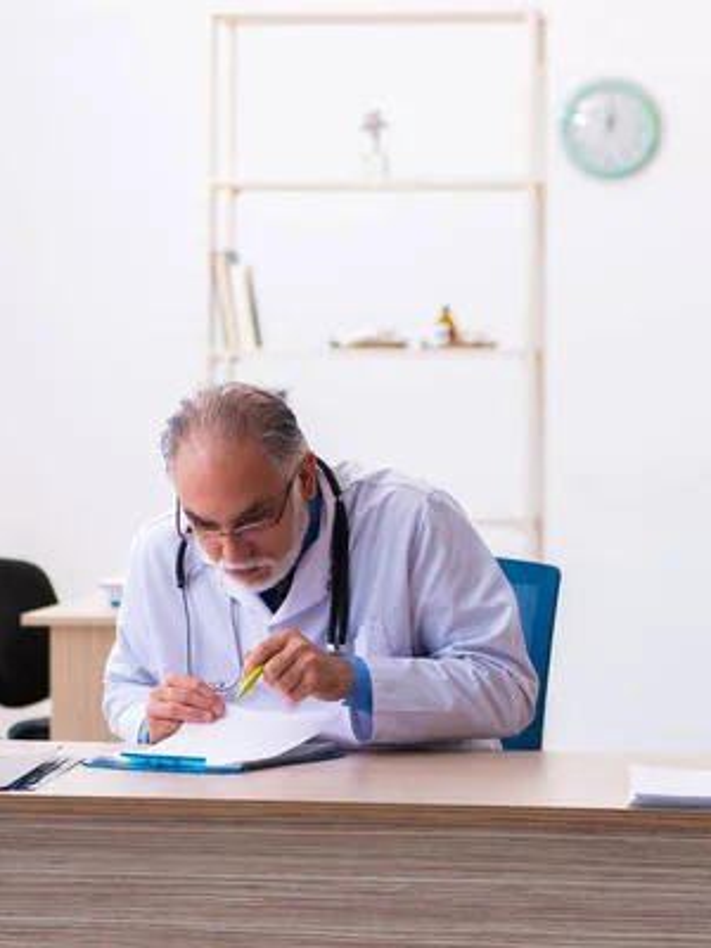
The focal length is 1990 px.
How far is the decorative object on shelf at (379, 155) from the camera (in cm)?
603.9
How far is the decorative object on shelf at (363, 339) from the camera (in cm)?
570.3
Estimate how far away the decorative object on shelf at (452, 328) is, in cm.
577.0
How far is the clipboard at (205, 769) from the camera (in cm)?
252.3
